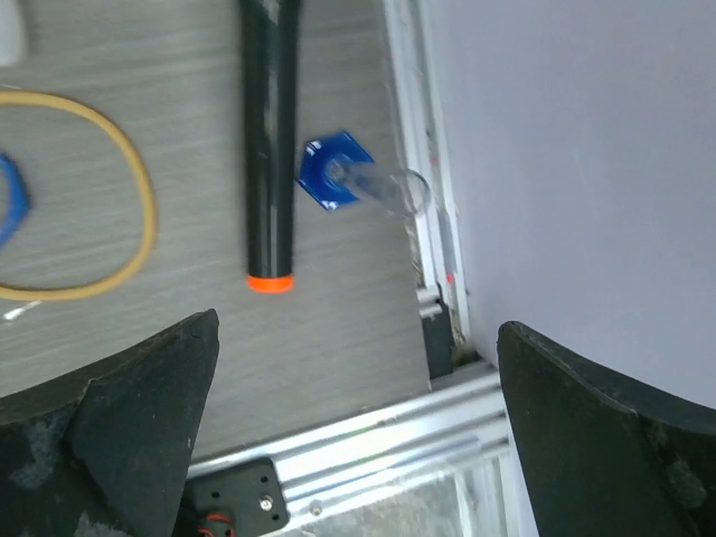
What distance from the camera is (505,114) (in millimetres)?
320

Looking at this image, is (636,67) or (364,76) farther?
(364,76)

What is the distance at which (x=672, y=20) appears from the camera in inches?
7.38

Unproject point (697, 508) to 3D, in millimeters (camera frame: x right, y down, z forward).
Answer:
(43, 30, 60)

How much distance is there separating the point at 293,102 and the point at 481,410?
31.1 cm

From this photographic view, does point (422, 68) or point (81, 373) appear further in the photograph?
point (422, 68)

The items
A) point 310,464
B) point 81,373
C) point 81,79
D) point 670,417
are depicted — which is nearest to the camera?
point 670,417

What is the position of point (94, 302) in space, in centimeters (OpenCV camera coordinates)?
(-18.6, 2.4, 34.3)

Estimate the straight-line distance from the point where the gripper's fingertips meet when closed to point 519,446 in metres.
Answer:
0.06

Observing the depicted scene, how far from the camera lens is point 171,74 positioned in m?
0.32

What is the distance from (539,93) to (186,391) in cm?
25.3

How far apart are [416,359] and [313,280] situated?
0.12 metres

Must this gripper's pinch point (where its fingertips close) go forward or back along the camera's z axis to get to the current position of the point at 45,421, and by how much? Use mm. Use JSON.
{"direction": "back", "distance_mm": 79}

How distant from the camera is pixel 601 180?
0.815 ft

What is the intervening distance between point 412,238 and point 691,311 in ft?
0.69

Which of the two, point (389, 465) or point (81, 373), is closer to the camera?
point (81, 373)

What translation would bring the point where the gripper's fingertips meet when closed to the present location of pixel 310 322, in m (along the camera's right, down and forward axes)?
(-0.037, 0.026, 0.235)

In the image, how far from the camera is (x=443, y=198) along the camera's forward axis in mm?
392

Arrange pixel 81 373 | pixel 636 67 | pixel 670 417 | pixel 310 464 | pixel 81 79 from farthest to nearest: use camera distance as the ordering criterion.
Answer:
pixel 310 464 → pixel 81 79 → pixel 636 67 → pixel 81 373 → pixel 670 417

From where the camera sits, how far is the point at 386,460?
16.95 inches

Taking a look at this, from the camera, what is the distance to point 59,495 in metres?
0.07

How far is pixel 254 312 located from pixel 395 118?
7.14 inches

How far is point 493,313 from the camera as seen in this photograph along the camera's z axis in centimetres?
40.9

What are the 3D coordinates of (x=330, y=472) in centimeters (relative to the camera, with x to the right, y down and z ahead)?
(-2.4, 17.8, 42.0)

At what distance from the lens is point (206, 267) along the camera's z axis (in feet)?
1.16

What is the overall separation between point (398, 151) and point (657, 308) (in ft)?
0.68

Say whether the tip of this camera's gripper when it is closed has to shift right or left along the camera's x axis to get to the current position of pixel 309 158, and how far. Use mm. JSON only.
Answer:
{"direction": "left", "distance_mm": 34}
